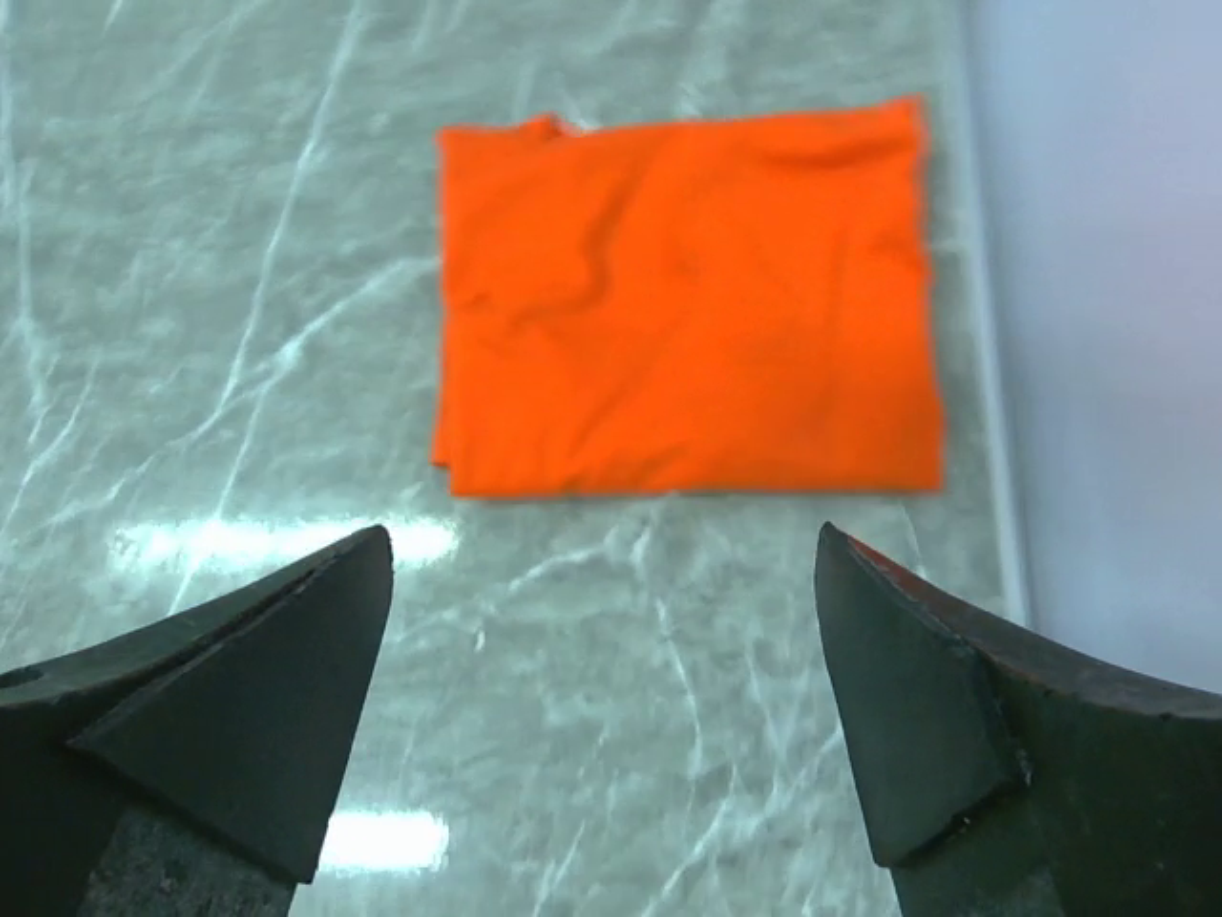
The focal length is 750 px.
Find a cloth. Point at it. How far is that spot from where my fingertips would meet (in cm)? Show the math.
Where the fingertips would meet: pixel (599, 548), depth ≈ 14.9 cm
Cloth: pixel (684, 304), depth ≈ 37.2 cm
Ahead = object depth − fingertip depth = 37.2 − 14.9 = 22.3 cm
Right of the fingertips ≈ 3.4 cm
Down from the fingertips ≈ -9.2 cm
Total distance = √(ahead² + right² + down²) = √(22.3² + 3.4² + (-9.2)²) = 24.4 cm
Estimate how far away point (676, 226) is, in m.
0.379
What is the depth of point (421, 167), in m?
0.426
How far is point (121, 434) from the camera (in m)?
0.399
